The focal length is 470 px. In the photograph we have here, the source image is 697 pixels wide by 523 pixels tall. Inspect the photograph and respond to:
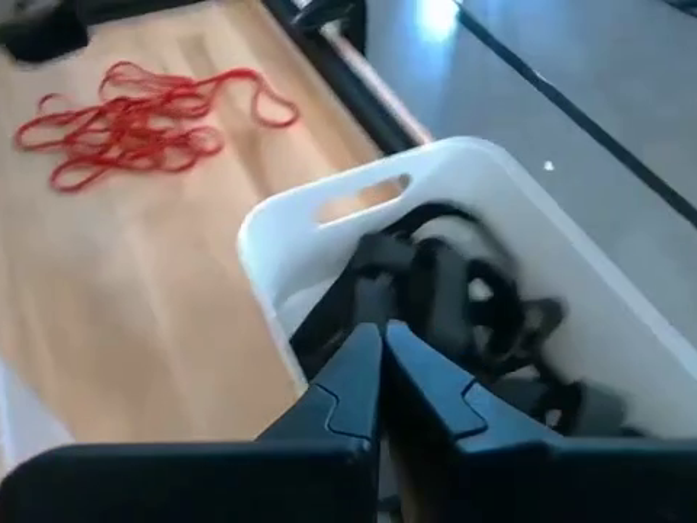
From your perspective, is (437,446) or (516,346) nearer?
(437,446)

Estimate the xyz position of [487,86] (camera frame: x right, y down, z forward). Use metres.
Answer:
(0.539, -0.683, 1.847)

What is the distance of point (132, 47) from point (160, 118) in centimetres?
10.4

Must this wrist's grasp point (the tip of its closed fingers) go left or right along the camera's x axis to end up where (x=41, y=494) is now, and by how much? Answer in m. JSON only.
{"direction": "left", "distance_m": 0.031}

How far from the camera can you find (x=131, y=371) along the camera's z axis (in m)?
0.247

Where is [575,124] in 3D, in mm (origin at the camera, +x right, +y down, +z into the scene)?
(832, -504, 1738)

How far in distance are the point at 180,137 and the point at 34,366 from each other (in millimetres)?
182

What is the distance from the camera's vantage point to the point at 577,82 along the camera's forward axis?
1886 millimetres

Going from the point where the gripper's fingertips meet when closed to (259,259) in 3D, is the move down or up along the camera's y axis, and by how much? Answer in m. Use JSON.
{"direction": "up", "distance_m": 0.020}

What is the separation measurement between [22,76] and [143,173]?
0.160 metres

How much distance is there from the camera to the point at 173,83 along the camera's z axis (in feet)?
1.241

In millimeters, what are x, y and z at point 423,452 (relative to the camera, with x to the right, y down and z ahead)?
(11, 28, 70)

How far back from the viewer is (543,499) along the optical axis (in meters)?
0.038

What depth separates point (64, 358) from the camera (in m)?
0.248

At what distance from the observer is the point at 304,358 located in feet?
0.711

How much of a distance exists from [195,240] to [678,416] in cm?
26.4

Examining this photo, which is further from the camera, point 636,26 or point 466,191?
point 636,26

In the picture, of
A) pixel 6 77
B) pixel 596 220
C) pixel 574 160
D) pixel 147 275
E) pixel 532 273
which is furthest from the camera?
pixel 574 160

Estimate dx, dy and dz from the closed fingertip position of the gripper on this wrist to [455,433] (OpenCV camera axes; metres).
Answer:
(0.005, 0.003, -0.050)

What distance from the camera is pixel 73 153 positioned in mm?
331

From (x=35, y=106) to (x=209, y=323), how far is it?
0.242 meters

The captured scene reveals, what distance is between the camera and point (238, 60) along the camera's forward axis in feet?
1.327

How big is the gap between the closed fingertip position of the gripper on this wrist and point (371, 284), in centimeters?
11.3

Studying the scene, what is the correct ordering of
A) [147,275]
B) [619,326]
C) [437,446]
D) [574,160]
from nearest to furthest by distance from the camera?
[437,446]
[619,326]
[147,275]
[574,160]

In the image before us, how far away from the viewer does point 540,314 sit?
218mm

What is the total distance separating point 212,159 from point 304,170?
6.7 cm

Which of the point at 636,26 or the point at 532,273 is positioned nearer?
the point at 532,273
